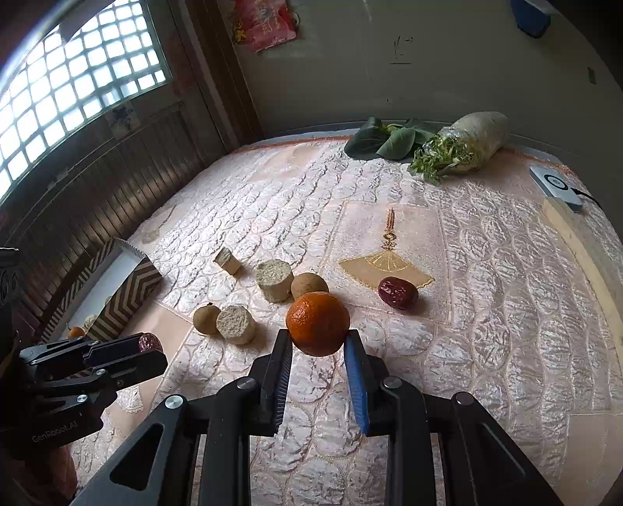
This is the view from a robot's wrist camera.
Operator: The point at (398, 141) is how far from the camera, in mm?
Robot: about 291 mm
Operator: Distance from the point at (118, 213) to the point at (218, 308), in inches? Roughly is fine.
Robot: about 18 in
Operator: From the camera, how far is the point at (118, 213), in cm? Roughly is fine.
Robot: about 40 cm
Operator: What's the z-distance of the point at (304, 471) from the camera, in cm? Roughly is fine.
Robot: about 10 cm
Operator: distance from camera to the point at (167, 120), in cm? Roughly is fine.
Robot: about 43 cm
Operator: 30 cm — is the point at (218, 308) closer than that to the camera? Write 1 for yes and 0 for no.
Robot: 1
